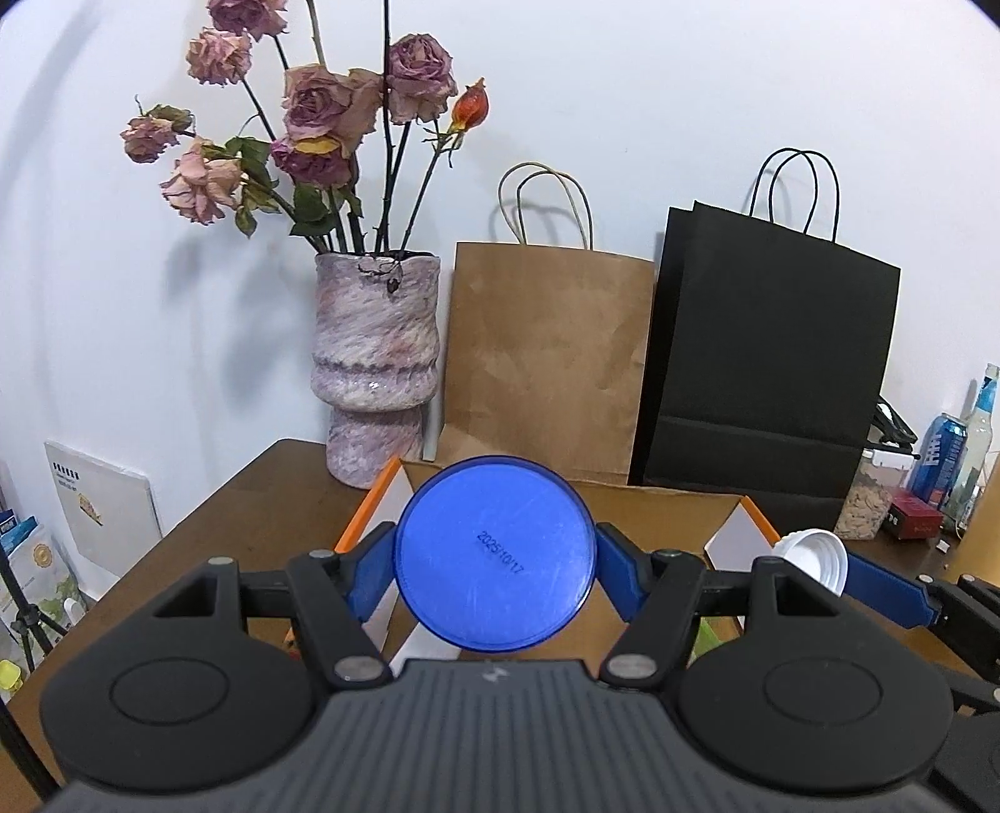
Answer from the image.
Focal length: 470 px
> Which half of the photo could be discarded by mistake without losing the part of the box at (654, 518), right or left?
Left.
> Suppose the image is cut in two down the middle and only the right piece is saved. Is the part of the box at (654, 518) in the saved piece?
Yes.
